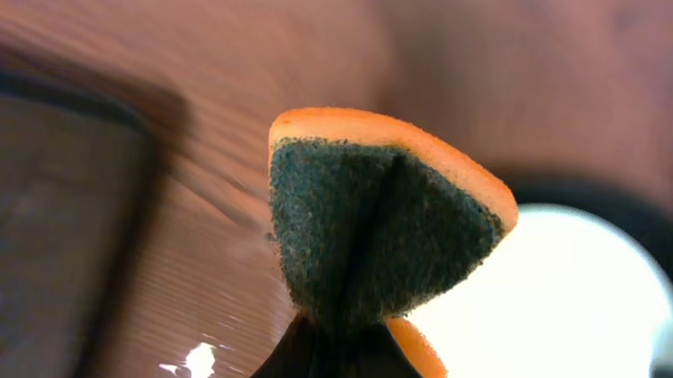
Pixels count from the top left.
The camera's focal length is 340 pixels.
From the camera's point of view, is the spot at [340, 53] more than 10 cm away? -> yep
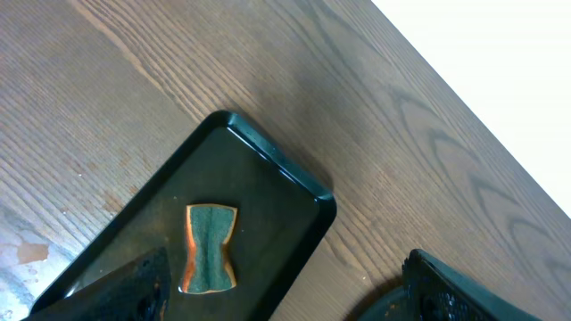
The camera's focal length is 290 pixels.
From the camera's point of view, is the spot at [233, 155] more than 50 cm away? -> nope
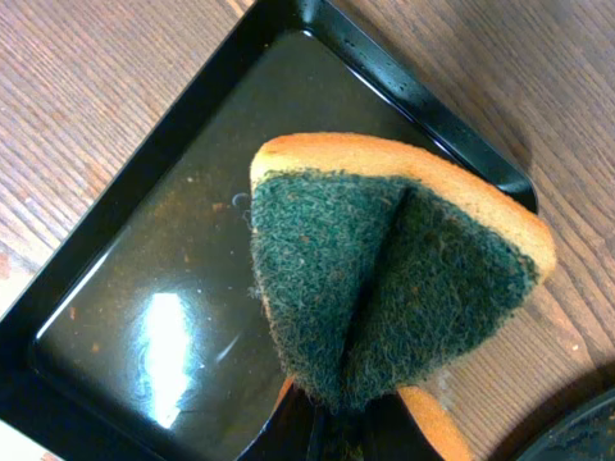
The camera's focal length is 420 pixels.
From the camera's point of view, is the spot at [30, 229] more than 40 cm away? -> nope
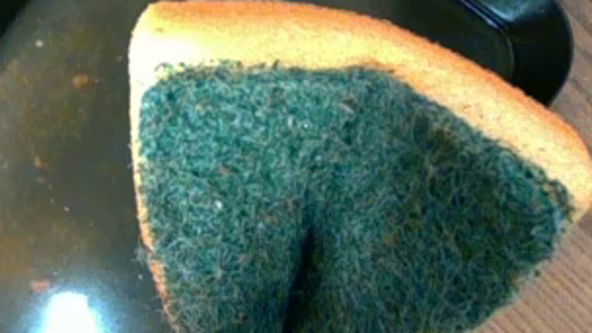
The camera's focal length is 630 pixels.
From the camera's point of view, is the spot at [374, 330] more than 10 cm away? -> nope
